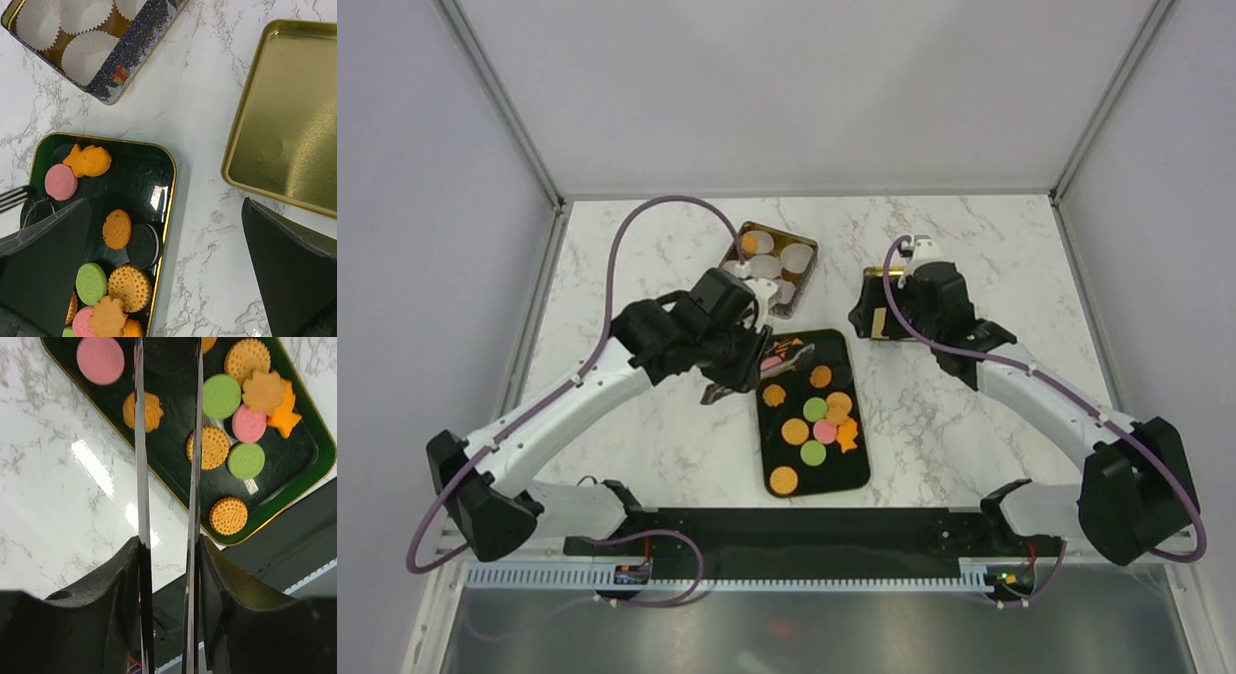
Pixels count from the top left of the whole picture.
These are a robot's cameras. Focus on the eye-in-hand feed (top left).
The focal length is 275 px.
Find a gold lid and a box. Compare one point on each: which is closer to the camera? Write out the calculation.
Gold lid: pixel (317, 119), depth: about 25.8 cm
Box: pixel (134, 50), depth: about 29.5 cm
Depths: 25.8 < 29.5
Closer: gold lid
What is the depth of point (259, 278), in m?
0.12
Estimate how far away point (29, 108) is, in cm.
37.5
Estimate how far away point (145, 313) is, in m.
0.29
